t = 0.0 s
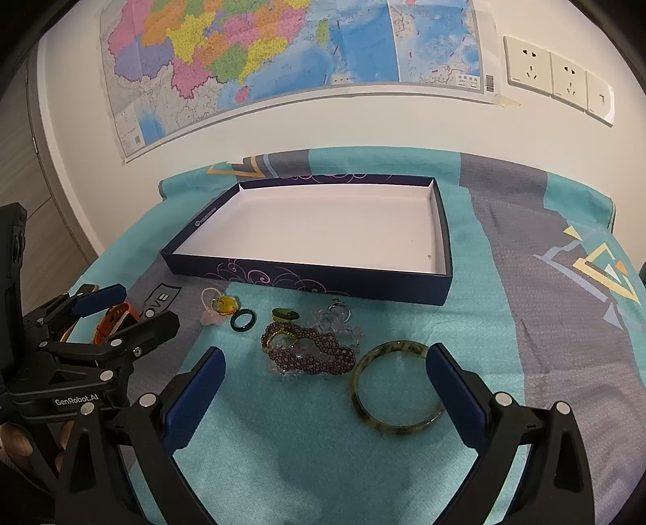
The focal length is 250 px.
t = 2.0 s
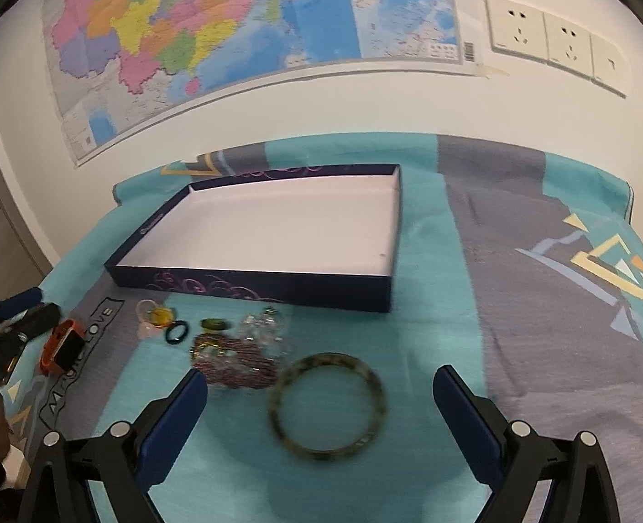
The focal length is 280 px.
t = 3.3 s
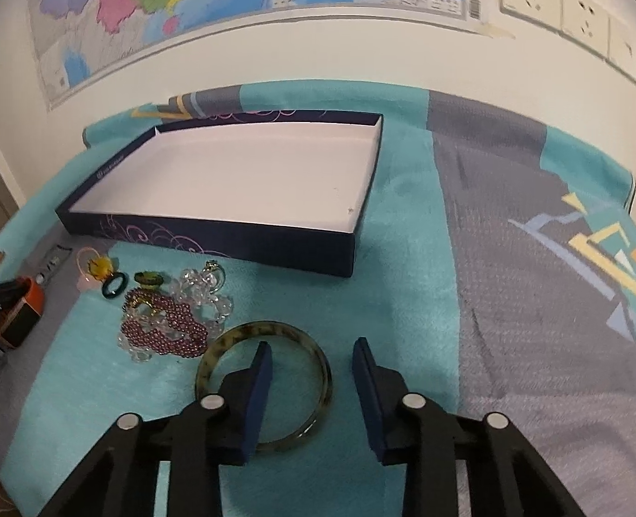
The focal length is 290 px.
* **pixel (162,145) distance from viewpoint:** 31.9 cm.
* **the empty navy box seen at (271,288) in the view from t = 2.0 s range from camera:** 18.9 cm.
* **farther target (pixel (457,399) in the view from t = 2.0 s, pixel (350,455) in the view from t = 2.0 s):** Pixel (350,455) in the view from t = 2.0 s.
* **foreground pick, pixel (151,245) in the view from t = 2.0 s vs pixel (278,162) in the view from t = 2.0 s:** Pixel (151,245) in the view from t = 2.0 s.
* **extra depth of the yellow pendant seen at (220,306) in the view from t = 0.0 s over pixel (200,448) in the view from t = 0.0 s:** 7.9 cm.
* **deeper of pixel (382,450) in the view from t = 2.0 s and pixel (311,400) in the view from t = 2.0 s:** Pixel (311,400) in the view from t = 2.0 s.
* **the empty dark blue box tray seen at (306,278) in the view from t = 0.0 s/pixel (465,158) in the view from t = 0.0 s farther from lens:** Pixel (465,158) in the view from t = 0.0 s.
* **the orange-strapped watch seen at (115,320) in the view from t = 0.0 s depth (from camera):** 18.7 cm.
